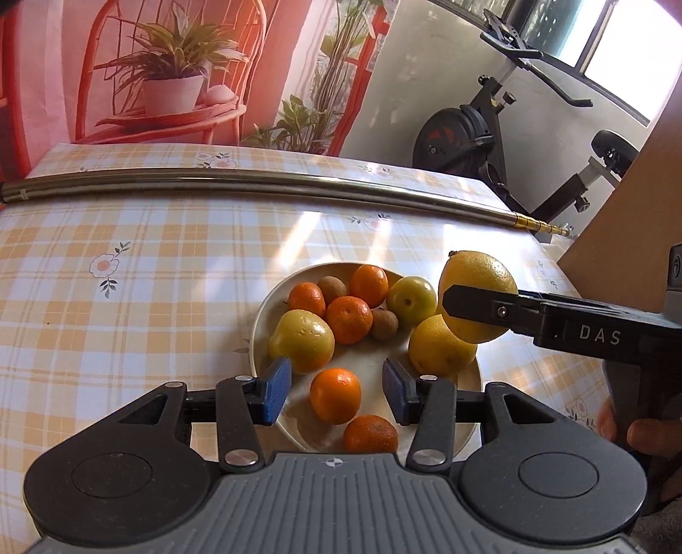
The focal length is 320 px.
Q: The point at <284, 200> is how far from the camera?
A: 387 millimetres
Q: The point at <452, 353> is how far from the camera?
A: 235 millimetres
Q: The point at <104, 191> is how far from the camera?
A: 297 millimetres
